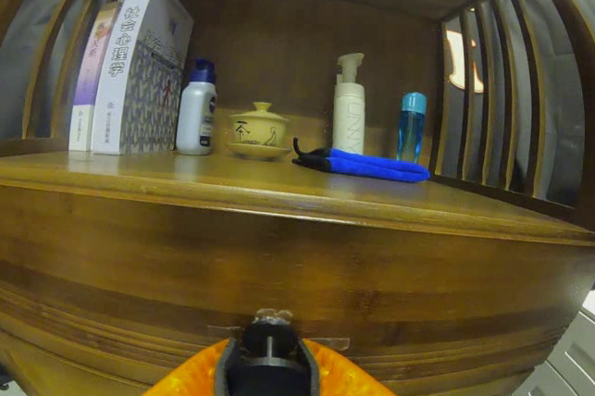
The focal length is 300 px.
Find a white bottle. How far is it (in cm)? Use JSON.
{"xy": [347, 92], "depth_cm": 36.9}
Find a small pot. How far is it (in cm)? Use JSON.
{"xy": [261, 127], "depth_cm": 34.4}
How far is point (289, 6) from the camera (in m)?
0.397
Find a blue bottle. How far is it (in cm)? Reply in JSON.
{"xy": [413, 101], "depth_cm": 35.1}
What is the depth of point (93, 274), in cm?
14.3
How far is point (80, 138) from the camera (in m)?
0.301
